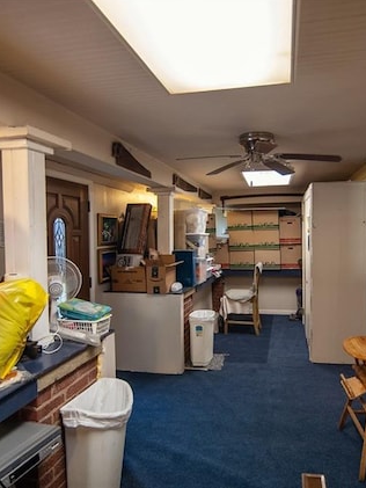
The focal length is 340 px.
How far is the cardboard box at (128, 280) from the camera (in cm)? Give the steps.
Opposite edges: (110, 279), (146, 279)
Physical size ≈ 38.4 cm
Apparent size = 146 - 110 = 36 px
Depth = focal length × physical size / apparent size = 340 × 38.4 / 36 = 362.7 cm
